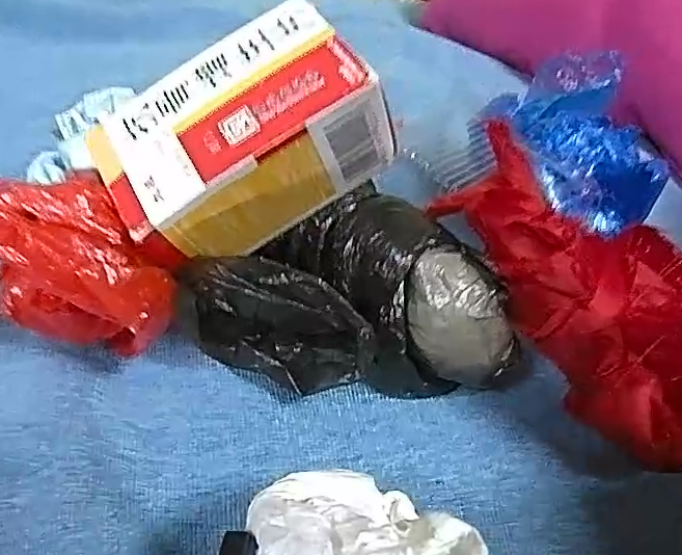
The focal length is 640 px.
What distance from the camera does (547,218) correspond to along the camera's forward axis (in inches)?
7.28

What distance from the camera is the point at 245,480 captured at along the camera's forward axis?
6.64 inches

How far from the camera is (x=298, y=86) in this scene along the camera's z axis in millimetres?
174

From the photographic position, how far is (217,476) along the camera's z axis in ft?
0.551

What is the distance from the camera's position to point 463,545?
110 millimetres

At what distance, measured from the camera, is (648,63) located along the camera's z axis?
388 mm

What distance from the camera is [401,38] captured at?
19.69 inches

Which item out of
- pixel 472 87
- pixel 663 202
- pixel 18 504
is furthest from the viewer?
pixel 472 87

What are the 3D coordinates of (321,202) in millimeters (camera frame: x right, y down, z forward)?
(-6, -24, 204)

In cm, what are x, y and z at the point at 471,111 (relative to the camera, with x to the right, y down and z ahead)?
(8.4, -10.8, 39.7)

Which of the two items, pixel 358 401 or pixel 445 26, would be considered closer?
pixel 358 401

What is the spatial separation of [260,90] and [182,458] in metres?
0.107

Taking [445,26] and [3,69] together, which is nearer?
[3,69]

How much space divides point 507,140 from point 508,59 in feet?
1.108

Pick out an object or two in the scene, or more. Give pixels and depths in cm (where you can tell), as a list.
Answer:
- red-and-yellow medicine box [248, 142]: 17.1 cm
- blue bag [591, 142]: 24.0 cm
- black bag [352, 309]

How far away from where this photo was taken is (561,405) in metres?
0.210

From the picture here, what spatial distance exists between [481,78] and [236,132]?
0.330m

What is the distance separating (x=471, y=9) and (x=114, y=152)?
43.0cm
